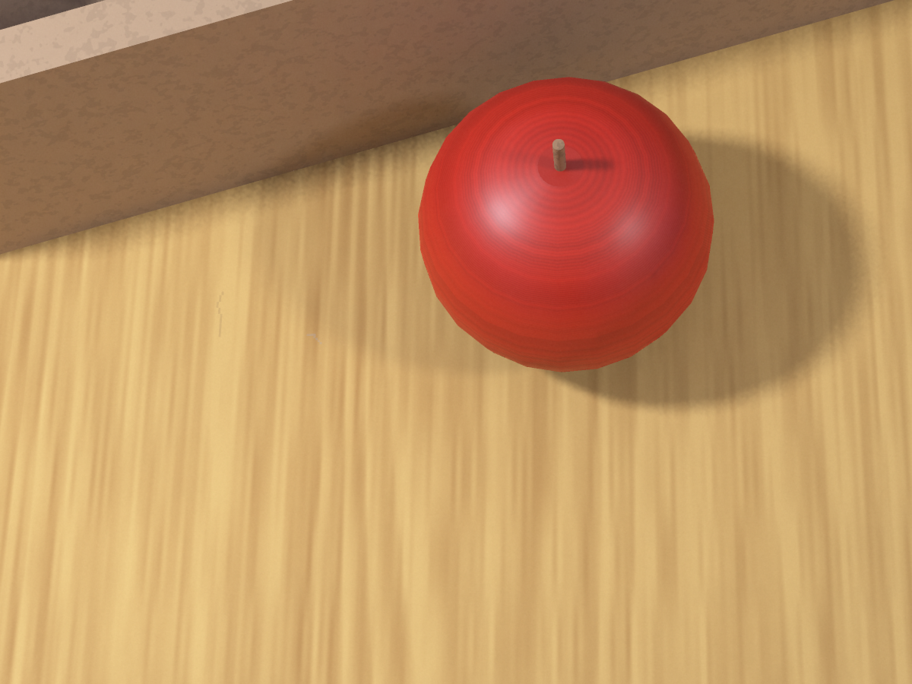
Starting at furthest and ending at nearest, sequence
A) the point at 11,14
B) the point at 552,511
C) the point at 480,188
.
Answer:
the point at 11,14 → the point at 552,511 → the point at 480,188

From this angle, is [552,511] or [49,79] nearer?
[49,79]

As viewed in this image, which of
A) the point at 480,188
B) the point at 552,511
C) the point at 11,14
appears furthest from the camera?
the point at 11,14

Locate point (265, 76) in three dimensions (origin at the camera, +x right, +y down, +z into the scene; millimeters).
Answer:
(-43, -60, 400)

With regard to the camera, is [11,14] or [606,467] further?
[11,14]

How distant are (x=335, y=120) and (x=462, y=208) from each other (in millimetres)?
64

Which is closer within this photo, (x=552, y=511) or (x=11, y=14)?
(x=552, y=511)

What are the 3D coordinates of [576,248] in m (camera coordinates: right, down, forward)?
(0.025, -0.020, 0.369)

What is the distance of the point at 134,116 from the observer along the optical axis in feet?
1.32

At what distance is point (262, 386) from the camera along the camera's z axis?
1.398ft

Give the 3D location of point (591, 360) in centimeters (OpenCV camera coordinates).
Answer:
(3.0, 0.4, 38.9)

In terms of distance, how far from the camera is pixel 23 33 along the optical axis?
0.38 m

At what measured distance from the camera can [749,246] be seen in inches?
16.80

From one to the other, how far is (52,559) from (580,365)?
13.3 centimetres

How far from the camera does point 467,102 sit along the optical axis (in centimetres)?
43.7

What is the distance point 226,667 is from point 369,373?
0.08 m

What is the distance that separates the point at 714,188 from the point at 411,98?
0.253 feet

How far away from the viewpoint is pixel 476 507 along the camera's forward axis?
41.1 cm

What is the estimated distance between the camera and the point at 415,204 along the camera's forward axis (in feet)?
1.44

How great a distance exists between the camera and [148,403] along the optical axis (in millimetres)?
427

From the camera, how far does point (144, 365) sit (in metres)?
0.43

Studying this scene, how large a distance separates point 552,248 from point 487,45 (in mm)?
68

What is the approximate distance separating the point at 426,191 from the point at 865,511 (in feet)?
0.40
